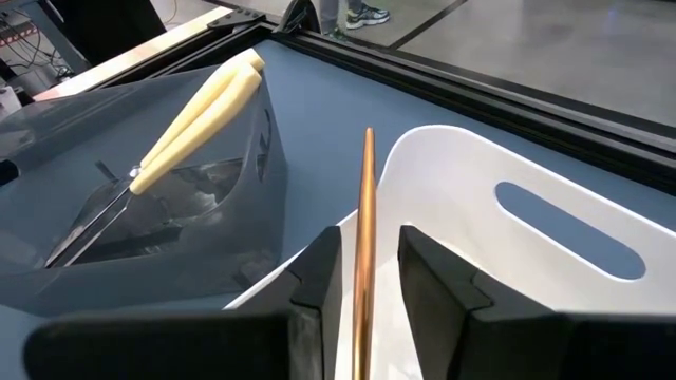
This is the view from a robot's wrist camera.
Could you work out how far sideways the hand must move to line up with the white bin at pixel (549, 263)? Roughly is fine.
Answer:
81 mm right
Along the approach direction, how far must the gripper still advance to reach the white bin at pixel (549, 263)? Roughly is fine.
Answer:
31 mm
Tell me whether the hand should shift up or down, as the wrist camera sees it, to point at the white bin at pixel (549, 263).
Answer:
Down
